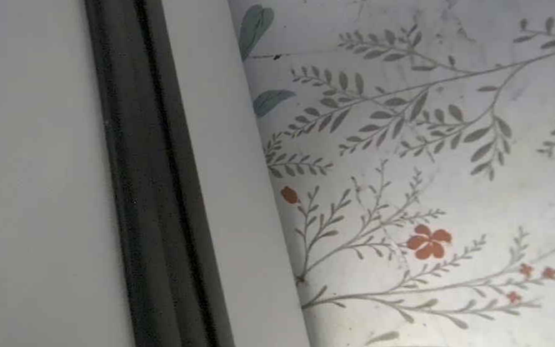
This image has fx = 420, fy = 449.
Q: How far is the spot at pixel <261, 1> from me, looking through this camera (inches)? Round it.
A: 10
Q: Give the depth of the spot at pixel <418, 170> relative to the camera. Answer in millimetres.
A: 200
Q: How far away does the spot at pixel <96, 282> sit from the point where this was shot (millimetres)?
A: 96
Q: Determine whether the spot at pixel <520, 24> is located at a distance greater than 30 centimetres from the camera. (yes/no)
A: No
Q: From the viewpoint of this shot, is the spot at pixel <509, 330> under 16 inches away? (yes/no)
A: Yes
